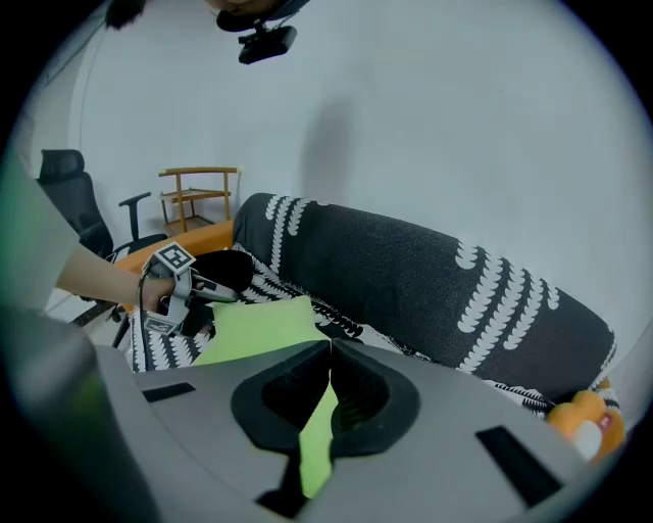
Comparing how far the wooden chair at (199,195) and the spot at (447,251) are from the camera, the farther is the wooden chair at (199,195).
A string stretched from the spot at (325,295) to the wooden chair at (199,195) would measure 0.713m.
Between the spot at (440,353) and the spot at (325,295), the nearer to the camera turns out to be the spot at (440,353).
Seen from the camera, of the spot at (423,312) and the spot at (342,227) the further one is the spot at (342,227).
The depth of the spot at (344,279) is 0.397m.
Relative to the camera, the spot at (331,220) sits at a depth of 0.396m.
